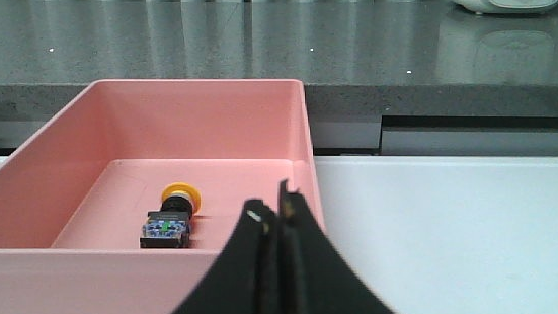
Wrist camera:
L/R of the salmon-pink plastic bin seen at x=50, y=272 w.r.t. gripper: left
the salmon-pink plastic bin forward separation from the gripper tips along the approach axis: 13.5 cm
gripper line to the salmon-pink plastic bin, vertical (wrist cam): down by 12.3 cm
